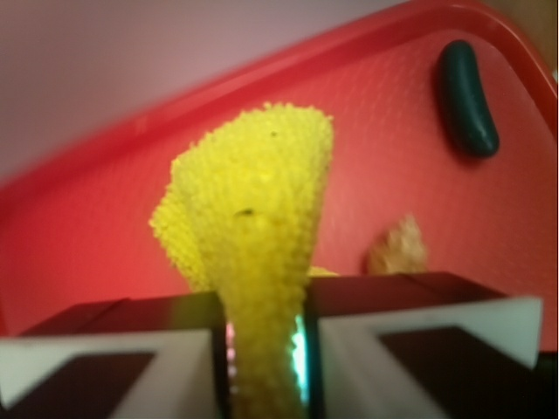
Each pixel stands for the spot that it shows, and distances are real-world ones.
[request] What's the straight distance from the point at [118, 291] over to the point at [105, 17]?
[reply] Somewhere around 198 mm.
[request] What's the straight distance from the point at [460, 51] over to the point at [191, 133]?
[reply] Somewhere around 164 mm.
[request] What's the straight distance from the point at [405, 60] over to the point at [345, 101]?
[reply] Somewhere around 49 mm.
[request] The point at [105, 17] is how far from the camera?
[reply] The depth is 199 mm.
[request] camera to the point at [460, 51] distance pls
[reply] The depth is 151 mm.
[request] I'd like the distance from the camera to the point at [345, 101].
[reply] Depth: 174 mm.
